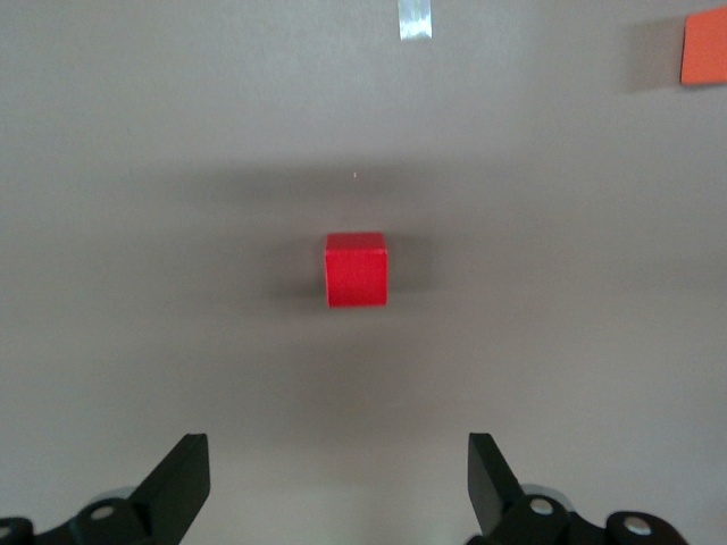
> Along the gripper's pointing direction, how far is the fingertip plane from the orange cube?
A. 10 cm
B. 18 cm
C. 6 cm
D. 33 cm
B.
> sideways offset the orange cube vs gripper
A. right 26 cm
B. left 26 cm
A.
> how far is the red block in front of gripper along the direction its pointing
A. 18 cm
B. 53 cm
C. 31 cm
A.
